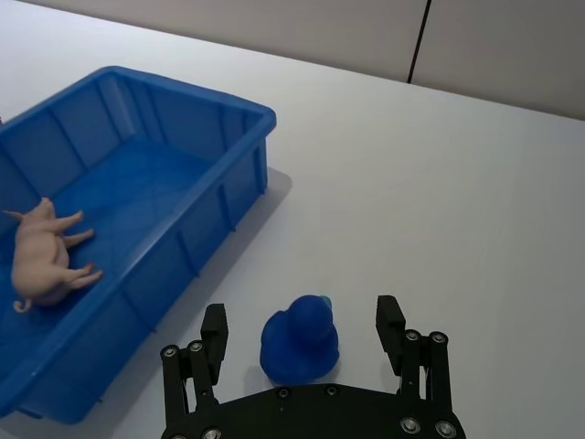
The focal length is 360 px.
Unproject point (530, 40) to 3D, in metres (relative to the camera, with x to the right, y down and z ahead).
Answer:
(0.247, -0.185, 0.368)

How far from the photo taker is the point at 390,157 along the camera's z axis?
35.1 cm

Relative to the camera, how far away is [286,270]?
0.864 feet

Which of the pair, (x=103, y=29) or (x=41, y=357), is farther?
(x=103, y=29)

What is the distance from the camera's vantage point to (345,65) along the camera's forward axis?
1.543 feet

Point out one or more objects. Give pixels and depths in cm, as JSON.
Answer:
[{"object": "blue duck", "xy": [300, 340], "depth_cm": 19.4}]

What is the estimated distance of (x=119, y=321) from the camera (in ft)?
0.641

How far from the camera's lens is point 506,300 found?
0.811 ft

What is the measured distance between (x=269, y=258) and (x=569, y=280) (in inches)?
8.59

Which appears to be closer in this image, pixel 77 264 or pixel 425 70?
pixel 77 264

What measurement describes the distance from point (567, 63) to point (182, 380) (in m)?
0.458

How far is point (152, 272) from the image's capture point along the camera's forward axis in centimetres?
20.6

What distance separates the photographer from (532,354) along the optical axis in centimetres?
22.2

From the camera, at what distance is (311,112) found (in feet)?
1.316

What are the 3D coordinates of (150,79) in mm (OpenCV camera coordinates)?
(-120, -121, 306)

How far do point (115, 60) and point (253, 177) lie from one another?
0.340 meters

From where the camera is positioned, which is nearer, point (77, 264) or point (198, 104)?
point (77, 264)

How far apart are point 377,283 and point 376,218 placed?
0.210 feet
